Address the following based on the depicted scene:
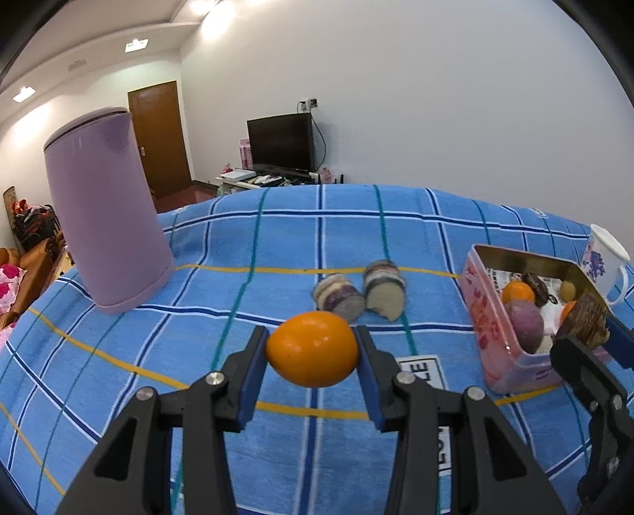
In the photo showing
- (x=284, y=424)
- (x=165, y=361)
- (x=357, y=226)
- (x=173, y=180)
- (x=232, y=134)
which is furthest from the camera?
(x=173, y=180)

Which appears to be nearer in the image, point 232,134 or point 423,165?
point 423,165

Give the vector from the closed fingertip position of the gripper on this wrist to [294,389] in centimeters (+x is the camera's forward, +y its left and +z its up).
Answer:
(2.6, 1.1, -4.9)

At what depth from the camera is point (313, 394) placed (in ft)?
0.503

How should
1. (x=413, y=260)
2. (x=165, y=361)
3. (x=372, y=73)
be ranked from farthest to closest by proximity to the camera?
(x=372, y=73) → (x=413, y=260) → (x=165, y=361)

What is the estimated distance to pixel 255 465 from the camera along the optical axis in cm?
11.0

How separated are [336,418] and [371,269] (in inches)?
5.19

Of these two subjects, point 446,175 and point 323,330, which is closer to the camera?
point 323,330

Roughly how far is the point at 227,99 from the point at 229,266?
2.823 metres

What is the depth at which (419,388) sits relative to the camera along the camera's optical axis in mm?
69

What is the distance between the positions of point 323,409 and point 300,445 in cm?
3.0

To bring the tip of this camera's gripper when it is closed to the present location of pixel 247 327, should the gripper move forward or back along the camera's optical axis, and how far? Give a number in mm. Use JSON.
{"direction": "forward", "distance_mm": 74}

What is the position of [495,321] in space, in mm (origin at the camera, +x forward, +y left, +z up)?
(147, -146, -40)

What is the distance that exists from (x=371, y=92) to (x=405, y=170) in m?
0.538

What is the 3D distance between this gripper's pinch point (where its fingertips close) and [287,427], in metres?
0.068

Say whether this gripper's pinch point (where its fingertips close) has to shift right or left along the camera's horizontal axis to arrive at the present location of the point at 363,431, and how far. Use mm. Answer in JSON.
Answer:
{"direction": "right", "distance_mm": 34}

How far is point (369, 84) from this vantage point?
43.78 inches

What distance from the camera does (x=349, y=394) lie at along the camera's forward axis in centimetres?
15.1

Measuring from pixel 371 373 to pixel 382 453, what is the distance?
8.2cm

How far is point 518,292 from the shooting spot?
0.175 m

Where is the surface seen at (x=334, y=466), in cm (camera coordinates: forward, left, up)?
(11.0, -1.4, -11.6)

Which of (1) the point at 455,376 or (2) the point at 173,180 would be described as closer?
(1) the point at 455,376

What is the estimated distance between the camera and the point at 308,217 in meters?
0.301

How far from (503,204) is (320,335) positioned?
1332mm

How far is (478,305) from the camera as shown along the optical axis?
0.184m

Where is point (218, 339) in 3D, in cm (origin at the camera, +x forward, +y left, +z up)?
(19.3, 7.9, -5.9)

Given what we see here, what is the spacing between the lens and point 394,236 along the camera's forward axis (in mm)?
281
